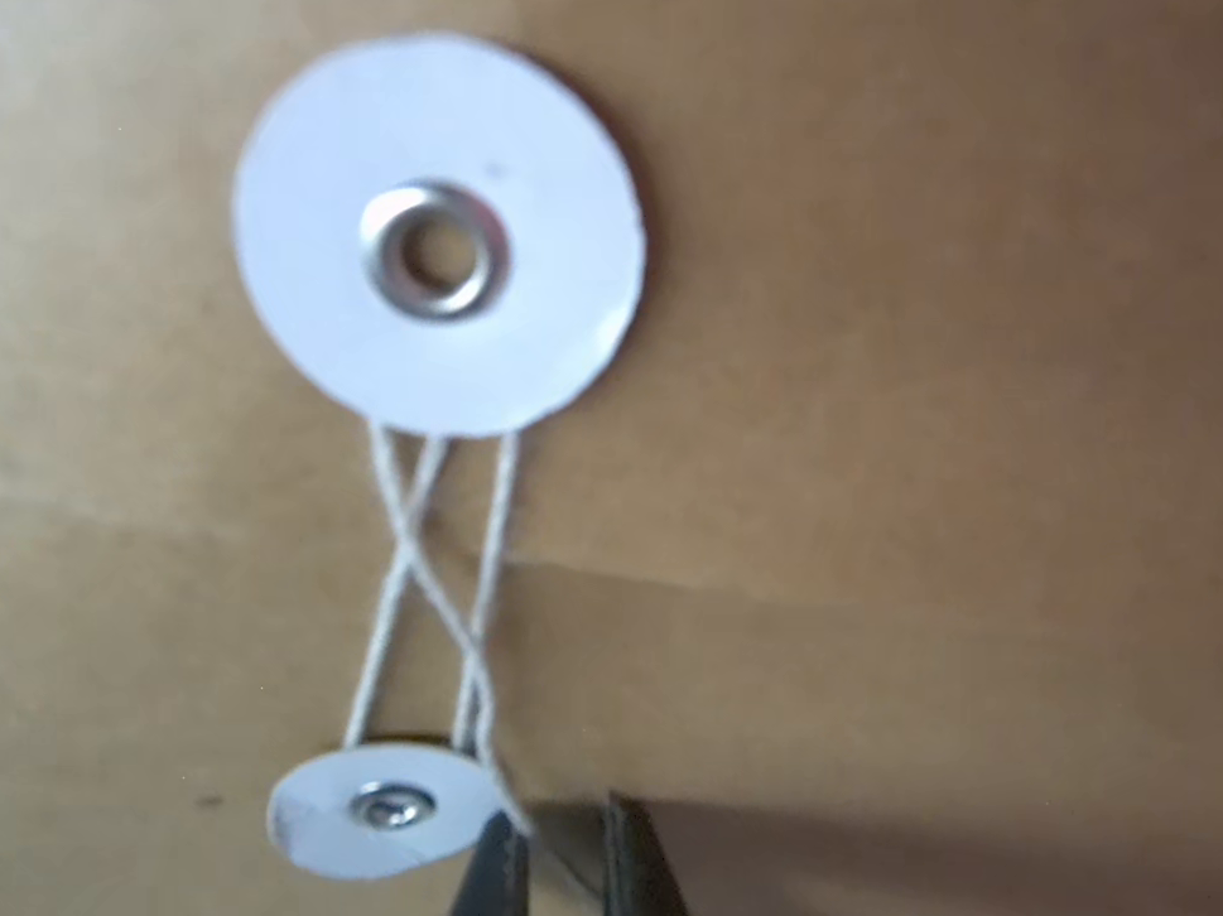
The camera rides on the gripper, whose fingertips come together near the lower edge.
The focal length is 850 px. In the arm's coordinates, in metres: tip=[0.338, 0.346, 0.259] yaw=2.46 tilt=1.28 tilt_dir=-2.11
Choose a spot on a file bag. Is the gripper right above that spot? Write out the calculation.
File bag: pixel (1075, 223)
Going straight down, the gripper lands at: (567, 861)
Gap right in the image: about 0.061 m
Gap up in the image: about 0.015 m
Image right, in the arm's axes = (cos(yaw), sin(yaw)) = (cos(2.46), sin(2.46)) = (-0.777, 0.630)
Image up, in the arm's axes = (-sin(yaw), cos(yaw)) = (-0.630, -0.777)
Move = gap right * image right + gap up * image up = 0.061 * (-0.777, 0.630) + 0.015 * (-0.630, -0.777) = (-0.057, 0.027) m
Goal = tip + move = (0.338, 0.346) + (-0.057, 0.027) = (0.281, 0.373) m
Length of the move = sqrt((-0.057)^2 + 0.027^2) = 0.063 m
Lined up (within 0.02 m)? 0.063 >= 0.02, so no
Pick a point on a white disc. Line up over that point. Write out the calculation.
White disc: pixel (439, 230)
Going straight down, the gripper lands at: (567, 861)
Gap right in the image: about 0.023 m (measured parallel to the ground, though from here the point appears left of the landing spot)
Gap up in the image: about 0.015 m
Image right, in the arm's axes = (cos(yaw), sin(yaw)) = (cos(2.46), sin(2.46)) = (-0.777, 0.630)
Image up, in the arm's axes = (-sin(yaw), cos(yaw)) = (-0.630, -0.777)
Move = gap right * image right + gap up * image up = 0.023 * (-0.777, 0.630) + 0.015 * (-0.630, -0.777) = (-0.027, 0.003) m
Goal = tip + move = (0.338, 0.346) + (-0.027, 0.003) = (0.311, 0.349) m
Length of the move = sqrt((-0.027)^2 + 0.003^2) = 0.027 m
Lined up before the move (within 0.02 m)? 0.027 >= 0.02, so no
